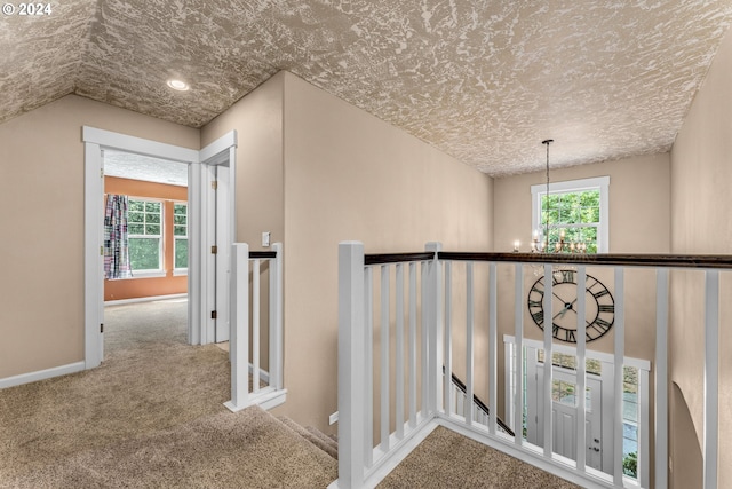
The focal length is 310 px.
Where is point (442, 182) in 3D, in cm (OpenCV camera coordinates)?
(103, -84, 424)

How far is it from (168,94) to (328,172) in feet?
4.91

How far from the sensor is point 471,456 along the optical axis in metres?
1.56

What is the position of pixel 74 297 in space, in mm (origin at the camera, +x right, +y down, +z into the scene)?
(-2417, 437, 2596)

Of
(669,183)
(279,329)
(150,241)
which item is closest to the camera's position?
(279,329)

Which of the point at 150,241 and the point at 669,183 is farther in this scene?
the point at 150,241

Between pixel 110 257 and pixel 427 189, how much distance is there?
5.89m

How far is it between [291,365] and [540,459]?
160cm

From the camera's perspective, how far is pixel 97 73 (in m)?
2.30

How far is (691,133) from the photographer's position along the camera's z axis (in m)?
2.82

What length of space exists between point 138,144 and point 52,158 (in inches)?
24.8

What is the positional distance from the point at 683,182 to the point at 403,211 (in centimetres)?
292

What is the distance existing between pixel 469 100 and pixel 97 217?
344cm

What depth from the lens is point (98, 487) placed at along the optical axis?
132 cm

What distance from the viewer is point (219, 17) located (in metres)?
1.77

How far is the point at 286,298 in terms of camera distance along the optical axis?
2262 mm

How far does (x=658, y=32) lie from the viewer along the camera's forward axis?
1875 mm

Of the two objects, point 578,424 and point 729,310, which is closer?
point 578,424

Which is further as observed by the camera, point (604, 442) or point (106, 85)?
point (604, 442)

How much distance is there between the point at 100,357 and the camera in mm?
2713

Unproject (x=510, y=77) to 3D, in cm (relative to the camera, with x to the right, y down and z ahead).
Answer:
(112, -129, 241)

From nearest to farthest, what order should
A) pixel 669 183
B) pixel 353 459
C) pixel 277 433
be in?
pixel 353 459 → pixel 277 433 → pixel 669 183

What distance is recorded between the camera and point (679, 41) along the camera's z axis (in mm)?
1955
